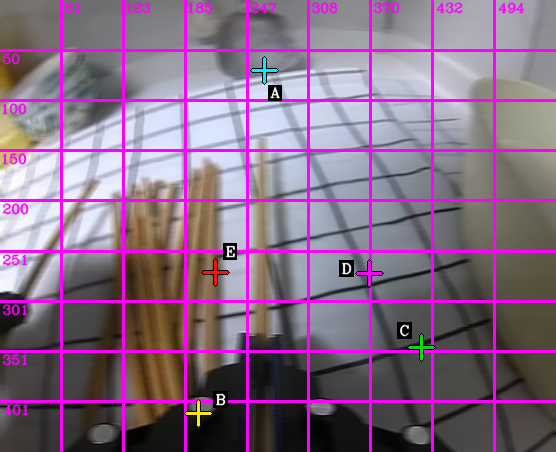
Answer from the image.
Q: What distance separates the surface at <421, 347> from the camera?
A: 13.3 cm.
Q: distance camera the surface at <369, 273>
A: 16.3 cm.
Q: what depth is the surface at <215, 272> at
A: 17.0 cm.
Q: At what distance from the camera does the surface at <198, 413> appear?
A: 6.6 cm.
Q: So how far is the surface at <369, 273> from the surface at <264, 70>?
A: 28.5 cm.
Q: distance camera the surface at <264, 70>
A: 34.2 cm.
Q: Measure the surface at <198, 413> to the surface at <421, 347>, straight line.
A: 11.4 cm.
